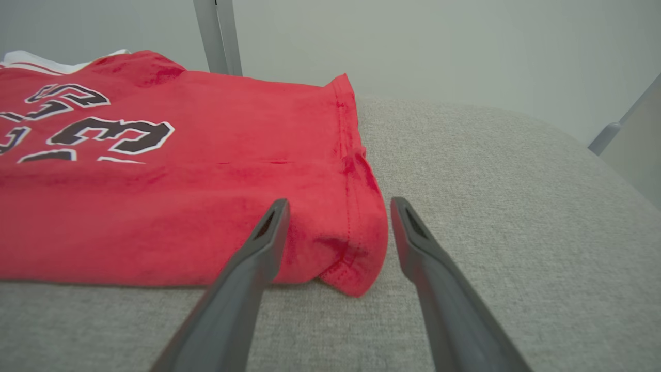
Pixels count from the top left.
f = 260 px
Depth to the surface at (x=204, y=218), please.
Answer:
Close to 121 millimeters.
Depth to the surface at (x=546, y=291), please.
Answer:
Close to 130 millimeters.
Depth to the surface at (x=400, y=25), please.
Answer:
Close to 489 millimeters.
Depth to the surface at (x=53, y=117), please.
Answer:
Close to 180 millimeters.
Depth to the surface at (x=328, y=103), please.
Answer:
Close to 242 millimeters.
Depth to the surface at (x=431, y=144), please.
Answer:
Close to 221 millimeters.
